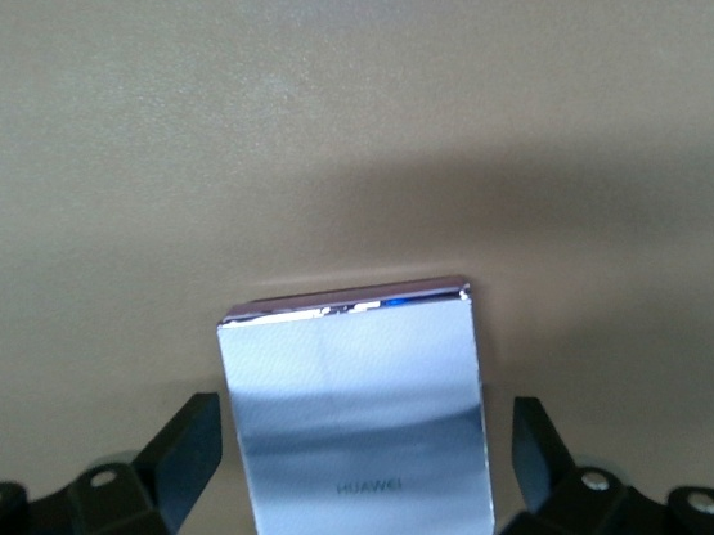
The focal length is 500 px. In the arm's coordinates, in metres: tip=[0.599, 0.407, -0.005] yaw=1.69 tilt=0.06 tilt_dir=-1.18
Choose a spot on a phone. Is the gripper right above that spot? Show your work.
Phone: at (357, 413)
Going straight down, the gripper lands at: (371, 409)
Gap right in the image ≈ -0.002 m
Gap up in the image ≈ 0.009 m
Image right, in the arm's axes = (cos(yaw), sin(yaw)) = (cos(1.69), sin(1.69)) = (-0.119, 0.993)
Image up, in the arm's axes = (-sin(yaw), cos(yaw)) = (-0.993, -0.119)
Move = gap right × image right + gap up × image up = -0.002 × (-0.119, 0.993) + 0.009 × (-0.993, -0.119) = (-0.009, -0.003) m
Target = tip + move = (0.599, 0.407) + (-0.009, -0.003) = (0.590, 0.404) m
Length of the move = √((-0.009)² + (-0.003)²) = 0.009 m
Lined up (within 0.02 m)? 0.009 < 0.02, so yes
